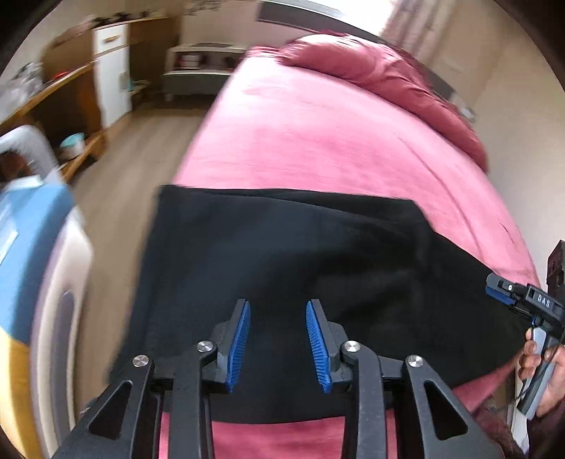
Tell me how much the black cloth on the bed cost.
Can't tell from the photo.
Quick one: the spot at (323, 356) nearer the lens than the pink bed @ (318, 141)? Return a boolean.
true
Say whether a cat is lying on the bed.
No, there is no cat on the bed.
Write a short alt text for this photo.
Black fabric spread on a pink bed, seen past gripper fingers
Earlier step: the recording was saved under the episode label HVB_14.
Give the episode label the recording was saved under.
HVB_14
